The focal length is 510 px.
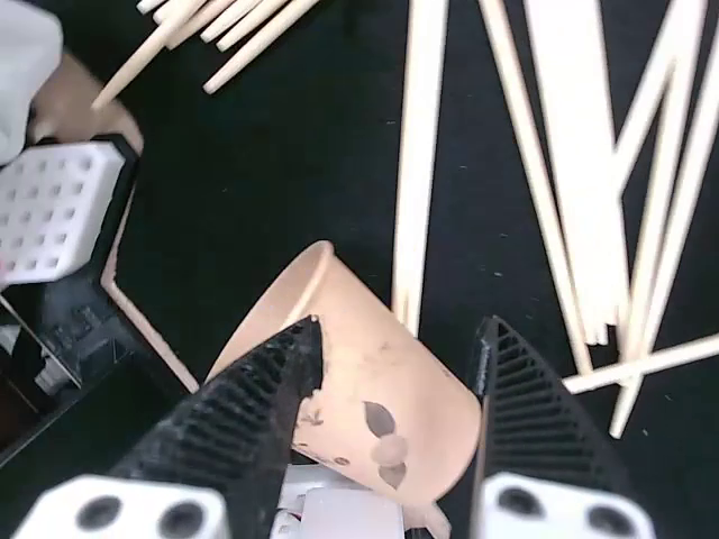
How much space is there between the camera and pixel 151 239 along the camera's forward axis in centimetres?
22.1

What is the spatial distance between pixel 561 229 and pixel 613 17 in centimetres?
8.1

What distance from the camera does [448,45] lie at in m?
0.195

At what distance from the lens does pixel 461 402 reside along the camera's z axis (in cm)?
18.7

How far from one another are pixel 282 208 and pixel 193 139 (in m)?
0.045

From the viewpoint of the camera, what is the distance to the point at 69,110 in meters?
0.213

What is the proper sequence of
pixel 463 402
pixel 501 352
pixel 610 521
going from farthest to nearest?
pixel 463 402 → pixel 501 352 → pixel 610 521

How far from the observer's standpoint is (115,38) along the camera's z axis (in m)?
0.202

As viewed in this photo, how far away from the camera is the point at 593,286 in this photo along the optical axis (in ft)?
0.700

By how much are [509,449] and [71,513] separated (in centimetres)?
6.9

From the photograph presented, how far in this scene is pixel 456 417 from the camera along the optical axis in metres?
0.183

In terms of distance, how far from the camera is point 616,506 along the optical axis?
73mm

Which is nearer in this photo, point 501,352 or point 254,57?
point 501,352

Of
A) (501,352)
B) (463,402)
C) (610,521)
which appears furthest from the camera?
(463,402)

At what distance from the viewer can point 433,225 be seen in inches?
8.29

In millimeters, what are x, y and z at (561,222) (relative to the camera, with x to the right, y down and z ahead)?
(85, -16, 208)

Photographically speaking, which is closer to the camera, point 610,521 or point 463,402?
point 610,521

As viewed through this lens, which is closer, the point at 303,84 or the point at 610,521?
the point at 610,521

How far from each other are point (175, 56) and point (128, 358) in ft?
0.432

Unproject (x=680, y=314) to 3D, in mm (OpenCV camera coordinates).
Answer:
(138, 22, 216)

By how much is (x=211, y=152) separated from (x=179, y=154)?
14mm

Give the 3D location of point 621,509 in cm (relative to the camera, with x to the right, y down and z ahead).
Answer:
(3.8, 3.5, 7.3)

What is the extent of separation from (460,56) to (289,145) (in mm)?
74
